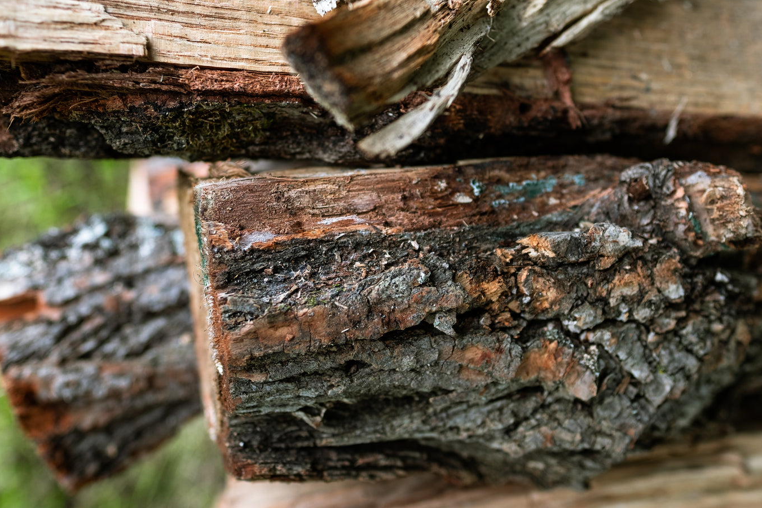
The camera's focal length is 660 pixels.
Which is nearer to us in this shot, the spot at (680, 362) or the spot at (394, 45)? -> Going with the spot at (394, 45).
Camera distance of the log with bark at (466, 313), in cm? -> 27 centimeters.
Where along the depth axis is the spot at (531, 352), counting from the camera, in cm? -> Approximately 28 centimeters.
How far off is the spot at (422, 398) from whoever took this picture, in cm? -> I'd estimate 30 centimeters.
